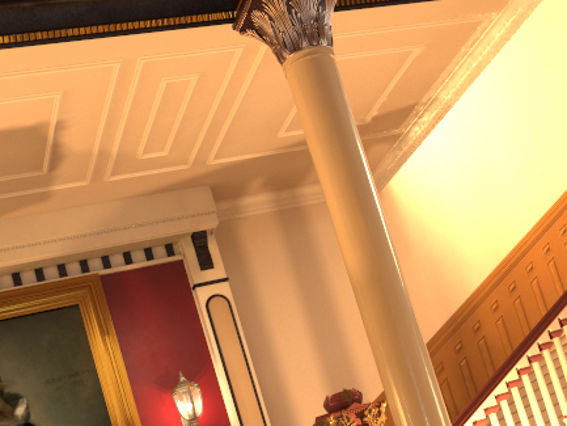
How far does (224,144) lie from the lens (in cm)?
1150

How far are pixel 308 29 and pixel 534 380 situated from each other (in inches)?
223

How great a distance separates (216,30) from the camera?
9328mm

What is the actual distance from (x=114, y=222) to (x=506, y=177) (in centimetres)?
503

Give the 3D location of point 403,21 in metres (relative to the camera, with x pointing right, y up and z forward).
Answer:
(1.02, 1.62, 10.11)

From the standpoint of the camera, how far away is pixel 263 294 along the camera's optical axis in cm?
1276

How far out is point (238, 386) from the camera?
39.1ft

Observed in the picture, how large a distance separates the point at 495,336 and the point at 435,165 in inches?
87.5

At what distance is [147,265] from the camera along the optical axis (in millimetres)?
12249

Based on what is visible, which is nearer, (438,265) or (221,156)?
(221,156)

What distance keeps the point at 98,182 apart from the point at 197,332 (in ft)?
6.17

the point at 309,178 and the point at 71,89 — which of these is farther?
the point at 309,178

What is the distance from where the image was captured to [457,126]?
14.3 m

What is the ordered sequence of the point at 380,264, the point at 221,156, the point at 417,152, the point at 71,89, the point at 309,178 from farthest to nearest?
the point at 417,152, the point at 309,178, the point at 221,156, the point at 71,89, the point at 380,264

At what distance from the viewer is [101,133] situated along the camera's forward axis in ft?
34.1

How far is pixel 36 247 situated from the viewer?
11649mm

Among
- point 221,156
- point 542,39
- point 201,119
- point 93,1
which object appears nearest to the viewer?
point 93,1

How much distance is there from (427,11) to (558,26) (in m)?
5.80

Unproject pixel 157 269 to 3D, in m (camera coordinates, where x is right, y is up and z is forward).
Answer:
(-1.32, -0.61, 12.29)

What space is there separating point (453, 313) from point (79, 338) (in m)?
4.34

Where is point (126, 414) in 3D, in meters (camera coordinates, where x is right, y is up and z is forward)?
(-1.57, -2.04, 11.55)

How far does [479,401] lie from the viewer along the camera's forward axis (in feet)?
28.6

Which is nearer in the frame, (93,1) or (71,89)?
(93,1)
